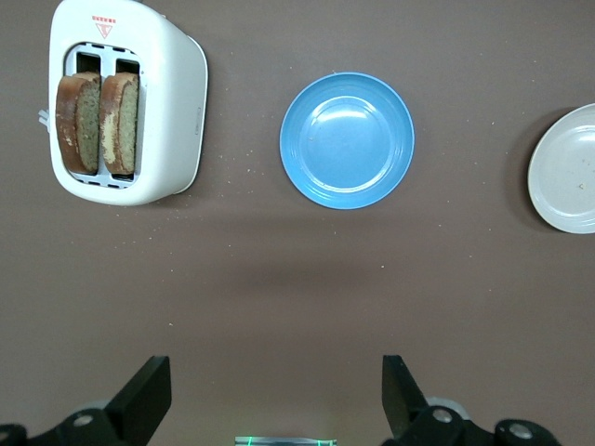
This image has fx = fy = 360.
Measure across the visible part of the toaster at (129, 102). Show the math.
Real size ≈ 18.5 cm
Edges: (49, 93), (204, 112)
Apparent size = √((204 − 49)² + (112 − 93)²) = 156 px
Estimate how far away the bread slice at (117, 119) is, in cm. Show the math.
Real size ≈ 10.2 cm
Edges: (115, 174), (120, 73)
Apparent size = √((120 − 115)² + (174 − 73)²) = 101 px
Distance = focal length × real size / apparent size = 360 × 10.2 / 101 = 36.4 cm
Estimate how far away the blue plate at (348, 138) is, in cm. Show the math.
Real size ≈ 19.6 cm
Edges: (347, 72), (347, 208)
Apparent size = 208 − 72 = 136 px
Distance = focal length × real size / apparent size = 360 × 19.6 / 136 = 51.9 cm
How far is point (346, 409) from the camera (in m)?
0.672
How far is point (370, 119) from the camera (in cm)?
53.8
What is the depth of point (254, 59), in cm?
52.5
